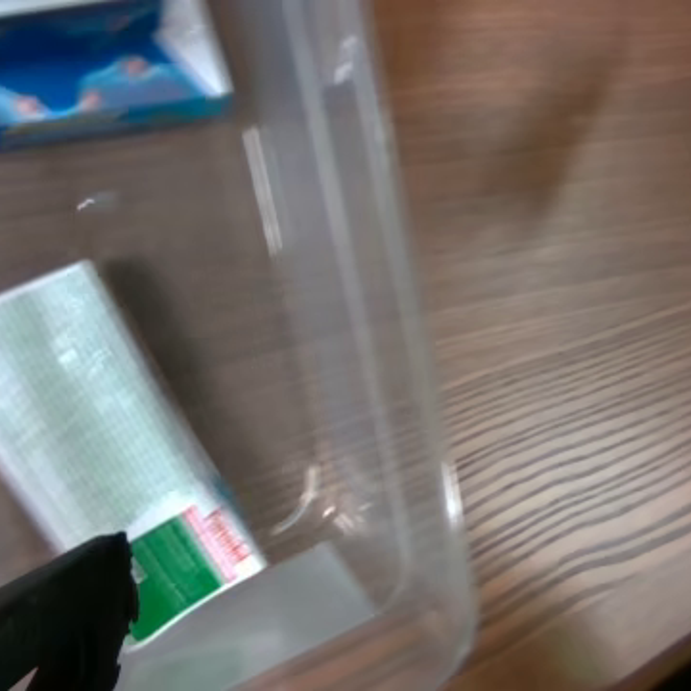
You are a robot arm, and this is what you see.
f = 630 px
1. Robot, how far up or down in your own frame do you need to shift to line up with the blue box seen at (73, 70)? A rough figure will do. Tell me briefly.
A correction of 0.07 m up.
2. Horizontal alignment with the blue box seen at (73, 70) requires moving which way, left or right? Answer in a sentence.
The answer is left.
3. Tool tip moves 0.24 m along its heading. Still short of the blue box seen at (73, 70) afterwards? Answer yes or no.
no
